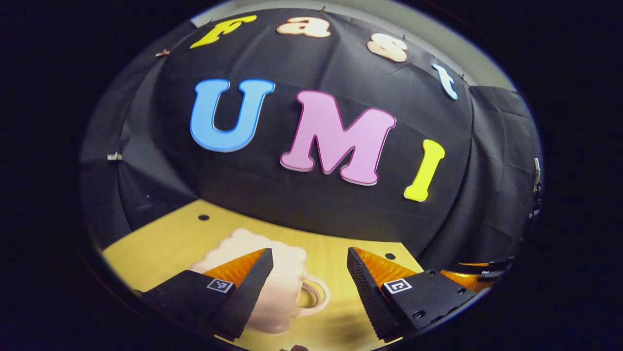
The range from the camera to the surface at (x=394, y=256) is 54.4 cm.
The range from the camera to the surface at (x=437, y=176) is 51.8 cm.
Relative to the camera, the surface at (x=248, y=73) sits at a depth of 39.4 cm.
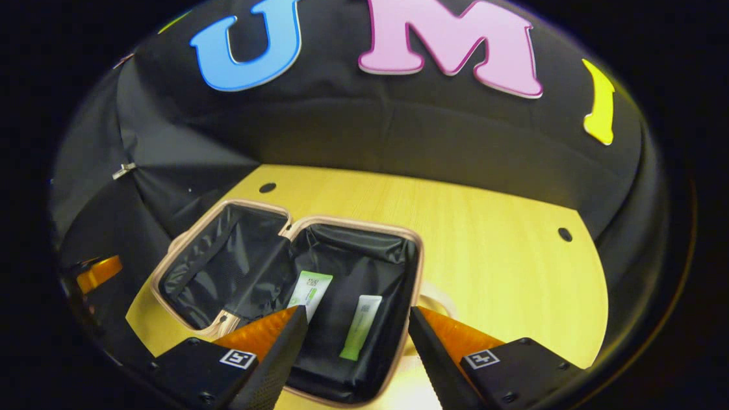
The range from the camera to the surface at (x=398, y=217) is 46.3 cm.
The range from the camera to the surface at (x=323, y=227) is 36.1 cm.
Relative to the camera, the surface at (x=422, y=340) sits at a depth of 10.0 cm.
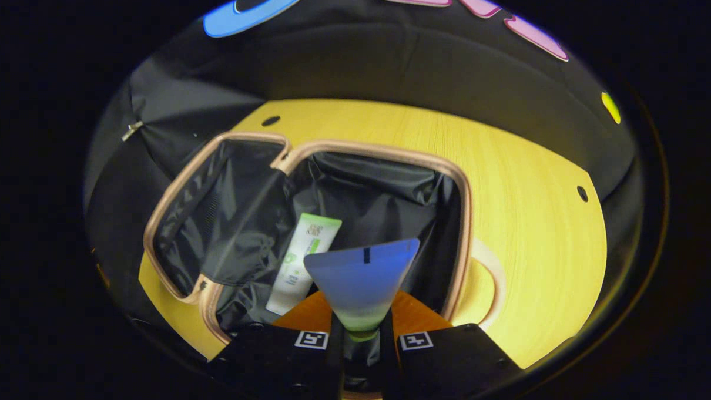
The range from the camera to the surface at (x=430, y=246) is 19.6 cm.
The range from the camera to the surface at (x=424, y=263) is 18.7 cm.
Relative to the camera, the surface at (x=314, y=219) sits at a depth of 23.8 cm.
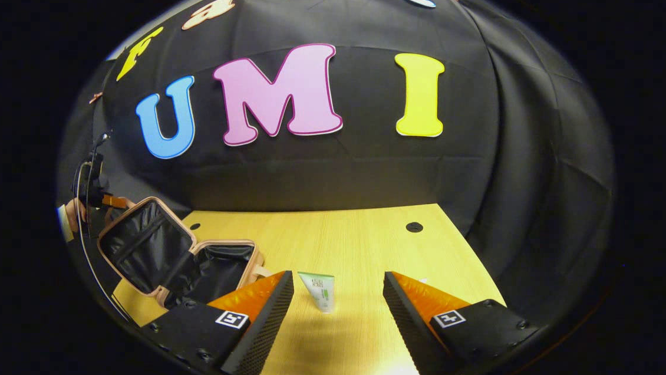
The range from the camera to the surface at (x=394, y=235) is 52.8 cm.
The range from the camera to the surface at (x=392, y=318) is 27.4 cm.
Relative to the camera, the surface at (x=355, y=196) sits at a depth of 64.0 cm.
